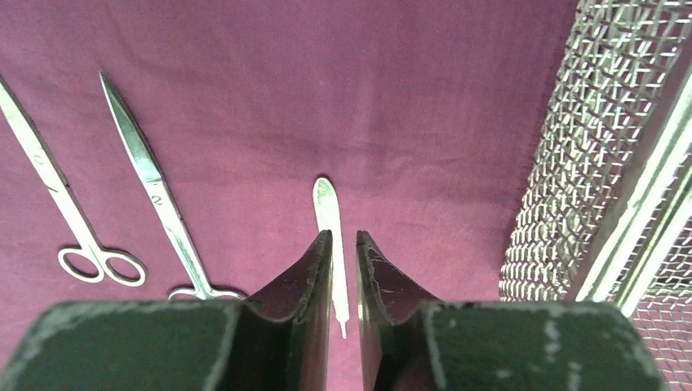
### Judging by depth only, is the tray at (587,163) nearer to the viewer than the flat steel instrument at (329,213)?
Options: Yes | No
Yes

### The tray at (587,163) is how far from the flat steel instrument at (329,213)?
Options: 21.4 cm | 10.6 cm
10.6 cm

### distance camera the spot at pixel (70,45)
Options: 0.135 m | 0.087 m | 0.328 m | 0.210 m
0.135 m

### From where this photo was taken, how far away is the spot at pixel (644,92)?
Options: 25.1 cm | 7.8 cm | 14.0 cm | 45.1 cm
7.8 cm

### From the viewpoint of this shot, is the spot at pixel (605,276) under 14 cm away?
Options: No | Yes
Yes

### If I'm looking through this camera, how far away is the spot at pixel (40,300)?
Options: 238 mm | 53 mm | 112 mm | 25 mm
238 mm

